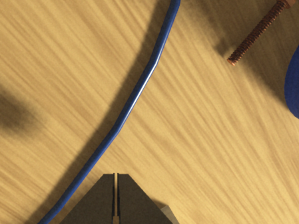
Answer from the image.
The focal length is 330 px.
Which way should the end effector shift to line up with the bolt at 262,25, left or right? right
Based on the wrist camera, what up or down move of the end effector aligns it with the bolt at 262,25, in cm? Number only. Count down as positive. -7.2
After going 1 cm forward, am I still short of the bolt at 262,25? yep
